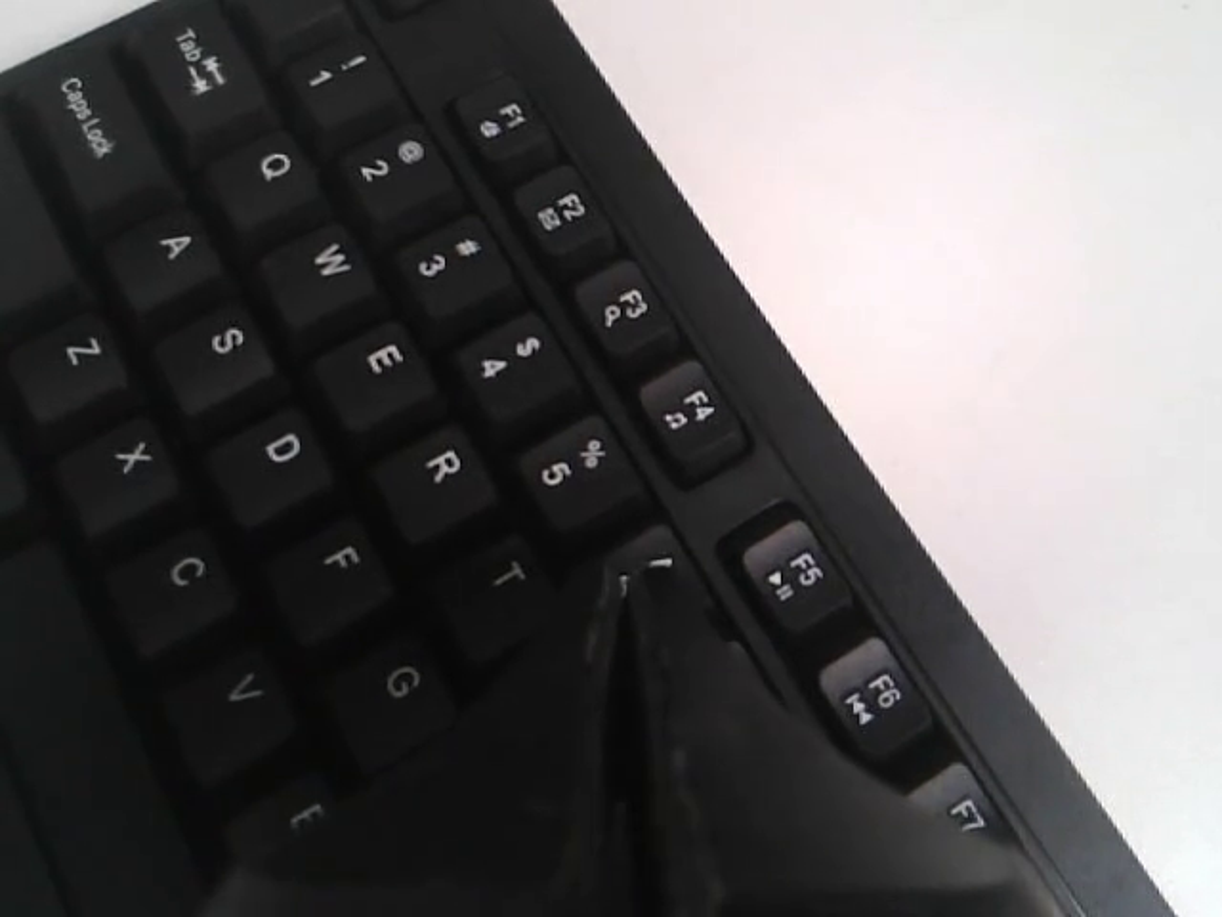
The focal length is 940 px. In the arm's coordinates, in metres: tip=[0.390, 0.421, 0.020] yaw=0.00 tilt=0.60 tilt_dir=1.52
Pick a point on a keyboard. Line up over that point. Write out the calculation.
Keyboard: pixel (379, 342)
Going straight down, the gripper lands at: (616, 681)
Offset right in the picture: about -0.036 m
Offset up in the picture: about 0.049 m
Picture right, in the arm's axes = (cos(yaw), sin(yaw)) = (cos(0.00), sin(0.00)) = (1.000, 0.000)
Picture up, in the arm's axes = (-sin(yaw), cos(yaw)) = (0.000, 1.000)
Move = offset right * picture right + offset up * picture up = -0.036 * (1.000, 0.000) + 0.049 * (0.000, 1.000) = (-0.036, 0.049) m
Target = tip + move = (0.390, 0.421) + (-0.036, 0.049) = (0.354, 0.470) m
Length of the move = sqrt((-0.036)^2 + 0.049^2) = 0.061 m
Lined up to begin with (within 0.02 m)? 0.061 >= 0.02, so no
